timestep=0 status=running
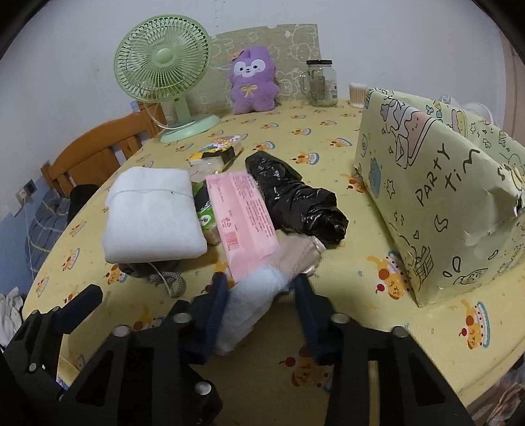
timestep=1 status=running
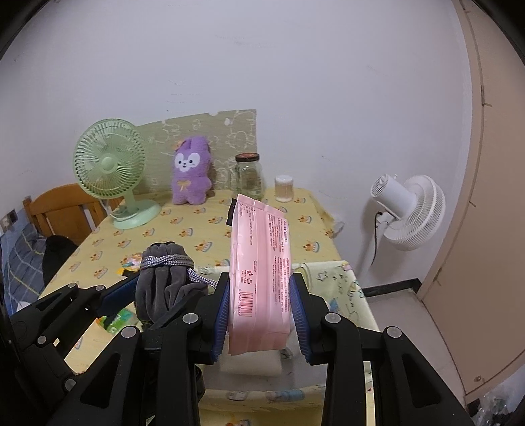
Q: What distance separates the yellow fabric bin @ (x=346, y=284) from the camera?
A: 21.9 cm
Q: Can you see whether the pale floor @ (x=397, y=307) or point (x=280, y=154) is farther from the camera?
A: the pale floor @ (x=397, y=307)
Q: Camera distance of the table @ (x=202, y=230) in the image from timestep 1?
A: 49.4 cm
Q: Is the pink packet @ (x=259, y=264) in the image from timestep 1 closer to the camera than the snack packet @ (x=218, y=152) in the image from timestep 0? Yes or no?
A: yes
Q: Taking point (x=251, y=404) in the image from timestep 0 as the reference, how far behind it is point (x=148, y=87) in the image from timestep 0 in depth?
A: 25.5 cm
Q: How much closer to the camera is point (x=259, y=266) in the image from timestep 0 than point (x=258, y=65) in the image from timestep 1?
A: 41.8 cm
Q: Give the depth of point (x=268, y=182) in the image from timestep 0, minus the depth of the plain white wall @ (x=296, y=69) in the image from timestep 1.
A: -38.2 cm
